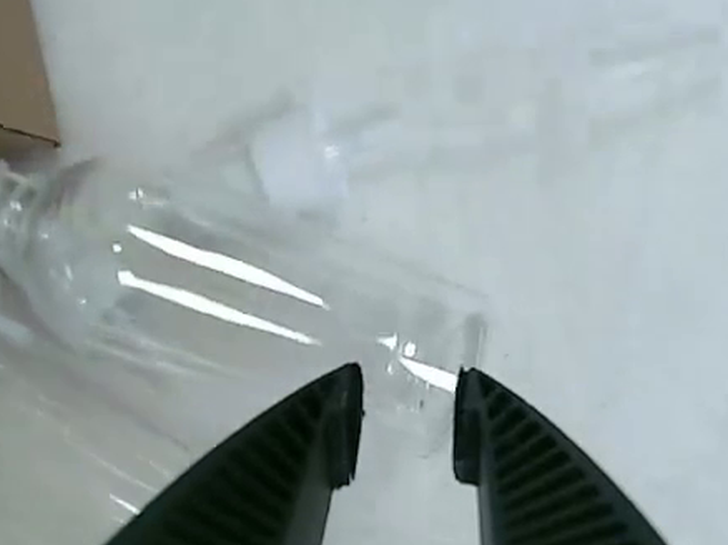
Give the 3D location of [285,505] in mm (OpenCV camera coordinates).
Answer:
(-11, 32, 103)

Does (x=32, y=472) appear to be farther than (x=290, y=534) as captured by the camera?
Yes

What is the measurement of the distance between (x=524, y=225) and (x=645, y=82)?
0.161ft

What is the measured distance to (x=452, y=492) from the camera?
19.9cm

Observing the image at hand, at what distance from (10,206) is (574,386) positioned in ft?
0.474

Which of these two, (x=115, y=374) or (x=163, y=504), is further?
(x=115, y=374)

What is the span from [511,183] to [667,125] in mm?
44

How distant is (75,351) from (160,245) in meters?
0.036

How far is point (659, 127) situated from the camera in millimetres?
196

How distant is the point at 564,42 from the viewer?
19.8cm

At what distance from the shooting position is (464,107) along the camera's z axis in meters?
0.200

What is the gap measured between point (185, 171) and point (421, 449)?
0.098m

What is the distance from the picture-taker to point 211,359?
204 mm

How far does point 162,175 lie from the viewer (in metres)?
0.206

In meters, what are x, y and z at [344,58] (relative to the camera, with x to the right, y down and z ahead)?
(-0.005, -0.056, 0.203)

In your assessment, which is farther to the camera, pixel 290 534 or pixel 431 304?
pixel 431 304

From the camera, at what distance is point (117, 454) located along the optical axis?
0.206 m

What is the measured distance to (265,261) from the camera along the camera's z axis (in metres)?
0.204

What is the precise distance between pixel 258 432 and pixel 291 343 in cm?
8.3

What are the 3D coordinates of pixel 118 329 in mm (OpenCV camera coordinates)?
(-65, 16, 206)

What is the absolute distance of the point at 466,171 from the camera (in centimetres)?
20.0
